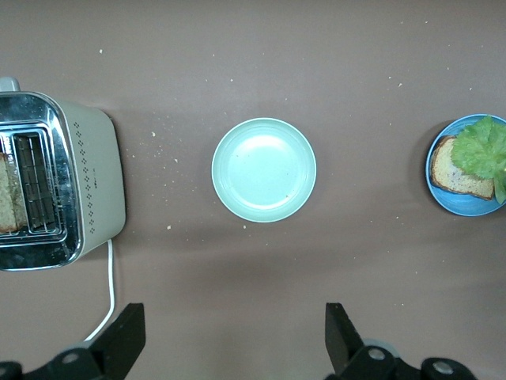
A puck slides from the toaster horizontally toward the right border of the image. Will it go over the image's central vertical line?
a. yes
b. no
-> a.
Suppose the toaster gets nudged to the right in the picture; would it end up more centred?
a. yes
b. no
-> a.
